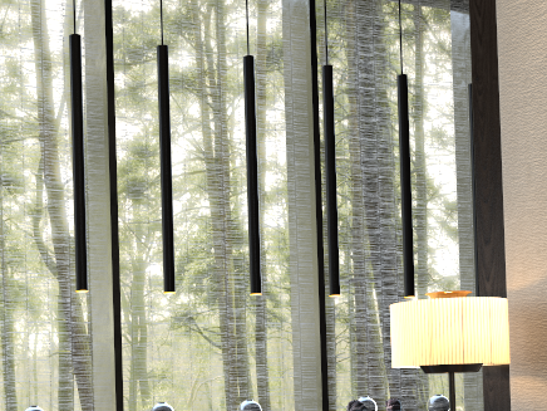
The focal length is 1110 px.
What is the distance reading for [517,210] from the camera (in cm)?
390

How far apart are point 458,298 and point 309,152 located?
4214 mm

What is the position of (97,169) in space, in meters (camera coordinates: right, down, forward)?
(-1.10, -0.23, 7.01)

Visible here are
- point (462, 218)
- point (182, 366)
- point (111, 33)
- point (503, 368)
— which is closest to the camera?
point (503, 368)

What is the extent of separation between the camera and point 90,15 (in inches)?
277

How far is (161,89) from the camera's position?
5.78m

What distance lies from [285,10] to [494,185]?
4343mm

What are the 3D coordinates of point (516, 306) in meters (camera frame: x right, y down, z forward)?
(0.81, 0.34, 3.86)

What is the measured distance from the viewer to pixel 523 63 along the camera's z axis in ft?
12.9

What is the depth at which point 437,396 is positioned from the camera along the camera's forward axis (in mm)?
7951

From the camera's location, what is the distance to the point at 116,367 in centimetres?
664

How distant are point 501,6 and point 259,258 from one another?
2240 millimetres

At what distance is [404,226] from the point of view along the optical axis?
6.47 m

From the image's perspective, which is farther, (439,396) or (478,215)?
(439,396)

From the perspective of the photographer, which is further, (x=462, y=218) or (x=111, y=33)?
(x=462, y=218)

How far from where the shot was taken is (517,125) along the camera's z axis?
12.9 feet

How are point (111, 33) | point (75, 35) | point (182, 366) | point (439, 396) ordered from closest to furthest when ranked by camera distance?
point (75, 35) < point (111, 33) < point (439, 396) < point (182, 366)

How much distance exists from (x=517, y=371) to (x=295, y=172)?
394 centimetres

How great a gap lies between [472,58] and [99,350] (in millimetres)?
3377

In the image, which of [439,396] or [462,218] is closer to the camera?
[439,396]

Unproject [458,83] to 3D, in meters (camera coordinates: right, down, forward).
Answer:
(1.37, -0.88, 8.79)

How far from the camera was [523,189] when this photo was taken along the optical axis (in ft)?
12.7

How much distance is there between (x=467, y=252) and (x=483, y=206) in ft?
14.3
